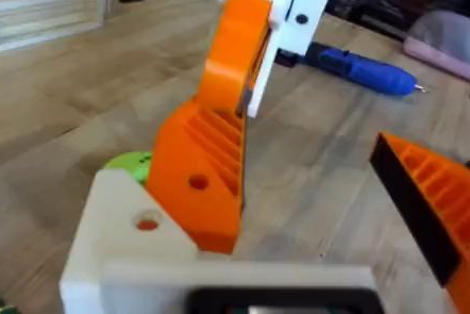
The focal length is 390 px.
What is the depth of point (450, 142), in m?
0.579
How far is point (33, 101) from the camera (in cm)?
47.0
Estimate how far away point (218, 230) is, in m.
0.112
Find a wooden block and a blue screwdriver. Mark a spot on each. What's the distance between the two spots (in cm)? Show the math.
Wooden block: pixel (15, 12), depth ≈ 55.7 cm
Blue screwdriver: pixel (376, 75), depth ≈ 64.4 cm
Difference in the image plane ≈ 56.6 cm
Depth difference = 64.4 − 55.7 = 8.7 cm
Distance = √(difference in the image plane² + depth difference²) = √(56.6² + 8.7²) = 57.3 cm
